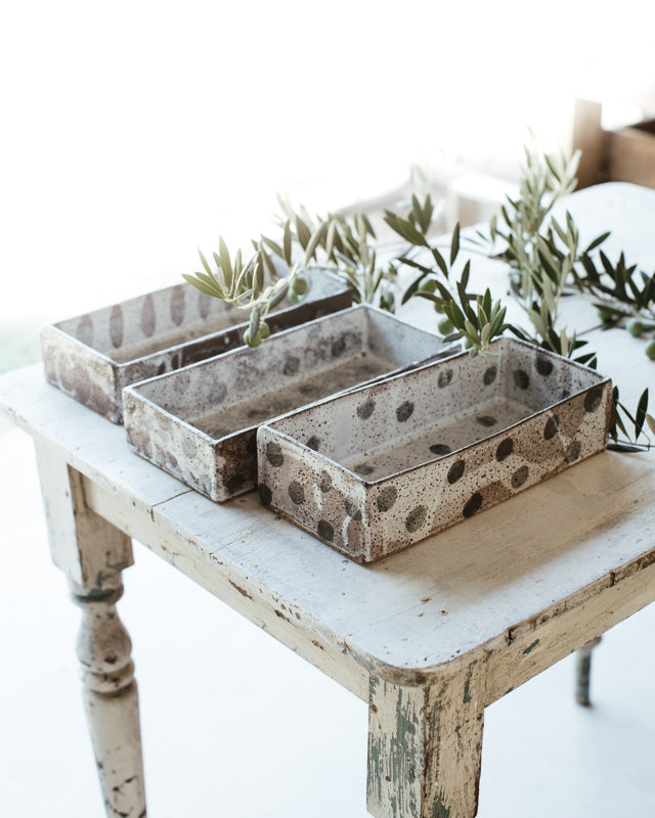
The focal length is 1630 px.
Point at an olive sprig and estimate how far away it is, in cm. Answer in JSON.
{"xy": [248, 284], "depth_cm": 149.7}
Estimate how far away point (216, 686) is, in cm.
218.1
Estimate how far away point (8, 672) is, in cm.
222.5
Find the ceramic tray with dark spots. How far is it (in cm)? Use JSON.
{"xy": [432, 446], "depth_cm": 141.1}
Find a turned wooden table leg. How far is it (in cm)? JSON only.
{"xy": [584, 672], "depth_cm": 208.8}
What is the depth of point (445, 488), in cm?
129.3
